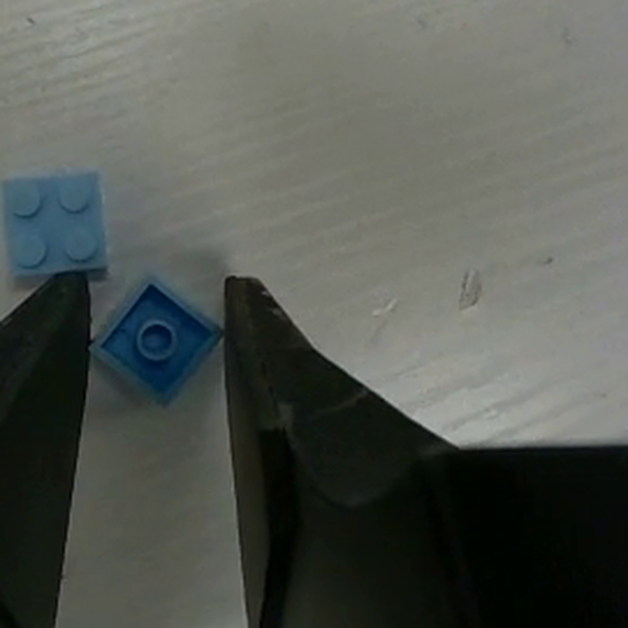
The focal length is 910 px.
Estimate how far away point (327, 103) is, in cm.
16.1
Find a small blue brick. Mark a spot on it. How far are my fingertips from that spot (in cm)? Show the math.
Where the fingertips would meet: pixel (168, 297), depth ~ 14.9 cm
Small blue brick: pixel (156, 341), depth ~ 15.4 cm
Ahead = object depth - fingertip depth = 15.4 - 14.9 = 0.5 cm
Right of the fingertips ~ -0.2 cm
Down from the fingertips ~ 0.8 cm
Straight-line distance = sqrt(ahead**2 + right**2 + down**2) = sqrt(0.5**2 + (-0.2)**2 + 0.8**2) = 1.0 cm
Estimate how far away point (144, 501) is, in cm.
15.4
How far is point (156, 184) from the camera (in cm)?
15.7
